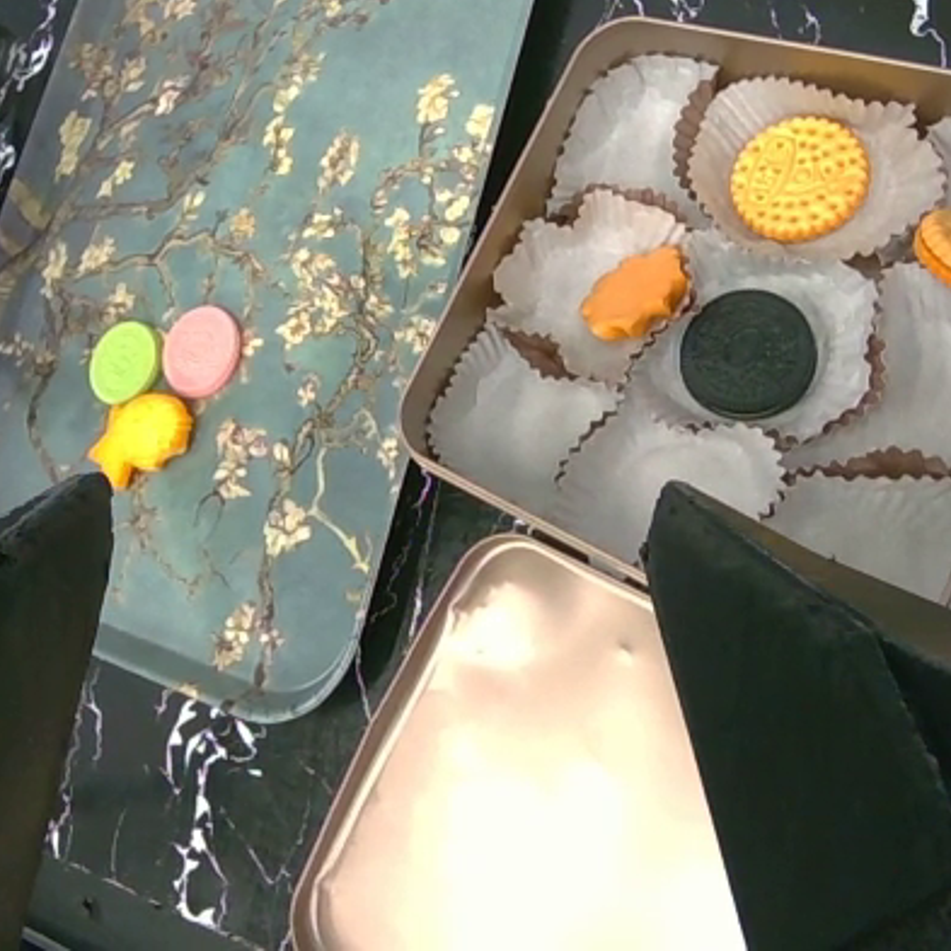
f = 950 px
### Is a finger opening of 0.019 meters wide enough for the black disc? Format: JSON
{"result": false}

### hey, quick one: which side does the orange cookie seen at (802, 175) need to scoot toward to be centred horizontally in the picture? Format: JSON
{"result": "left"}

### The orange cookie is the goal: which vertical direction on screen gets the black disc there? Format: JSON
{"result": "up"}

